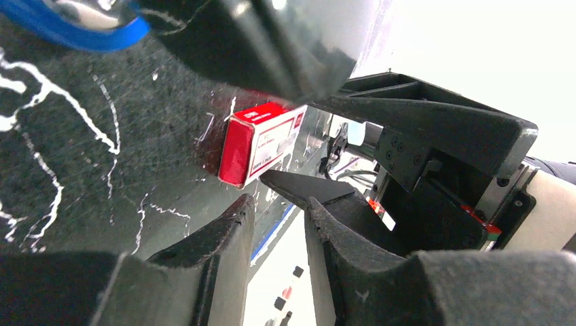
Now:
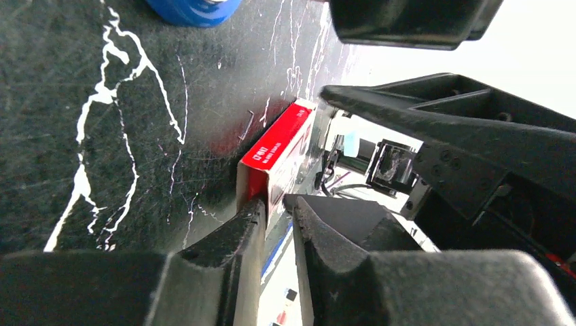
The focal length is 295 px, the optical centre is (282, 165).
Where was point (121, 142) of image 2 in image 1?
[33, 161]
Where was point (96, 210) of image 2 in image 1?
[13, 221]
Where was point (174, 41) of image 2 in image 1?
[86, 63]
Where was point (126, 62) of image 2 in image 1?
[22, 91]
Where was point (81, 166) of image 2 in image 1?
out of view
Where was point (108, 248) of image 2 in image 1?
[36, 251]
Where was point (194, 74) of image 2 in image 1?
[120, 89]
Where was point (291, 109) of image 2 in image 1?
[268, 104]
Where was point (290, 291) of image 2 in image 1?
[297, 268]
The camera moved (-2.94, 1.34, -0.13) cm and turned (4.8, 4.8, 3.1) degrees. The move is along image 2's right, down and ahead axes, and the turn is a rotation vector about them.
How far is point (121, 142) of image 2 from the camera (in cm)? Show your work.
In image 1: (33, 161)
Lens distortion: small
With the camera's turn undone = (33, 161) rotated by (-4.8, -4.8, -3.1) degrees = (-13, 202)
Shift in x = -13 − 121 = -134 px
Pixels from centre = -13 − 282 = -295 px
Depth = (focal length × move right − pixels from centre × move ahead) ÷ shift = (295 × (-2.94) − (-295) × (-0.13)) ÷ (-134) = (-867.3 − 38.35) ÷ (-134) = -905.65 ÷ (-134) = 6.8 cm
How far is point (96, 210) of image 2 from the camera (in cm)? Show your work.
In image 1: (13, 221)
Lens distortion: small
With the camera's turn undone = (13, 221) rotated by (-4.8, -4.8, -3.1) degrees = (-39, 270)
Shift in x = -39 − 96 = -135 px
Pixels from centre = -39 − 282 = -321 px
Depth = (focal length × move right − pixels from centre × move ahead) ÷ shift = (295 × (-2.94) − (-321) × (-0.13)) ÷ (-135) = (-867.3 − 41.73) ÷ (-135) = -909.03 ÷ (-135) = 6.7 cm
